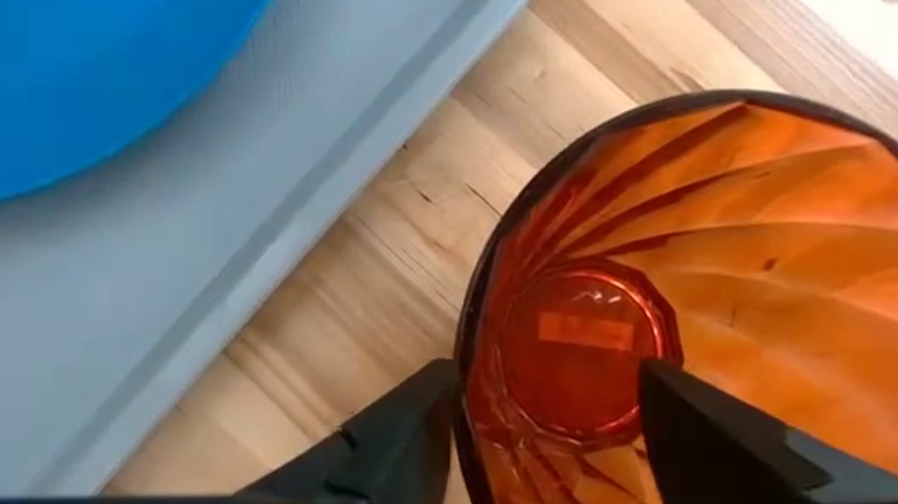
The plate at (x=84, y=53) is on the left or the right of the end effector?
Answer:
left
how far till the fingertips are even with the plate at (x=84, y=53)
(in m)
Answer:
about 0.100 metres
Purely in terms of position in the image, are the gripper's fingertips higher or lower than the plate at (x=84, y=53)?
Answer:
lower
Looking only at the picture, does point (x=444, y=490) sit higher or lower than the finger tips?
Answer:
lower
